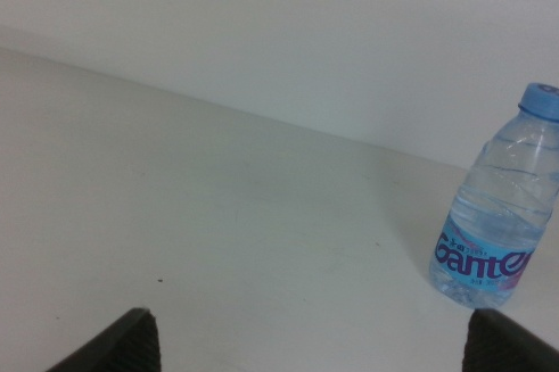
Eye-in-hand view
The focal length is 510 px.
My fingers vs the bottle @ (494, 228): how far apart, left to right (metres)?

right 0.135 metres

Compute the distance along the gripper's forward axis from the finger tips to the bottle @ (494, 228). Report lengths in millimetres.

approx. 228 millimetres

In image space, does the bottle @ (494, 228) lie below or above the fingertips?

above

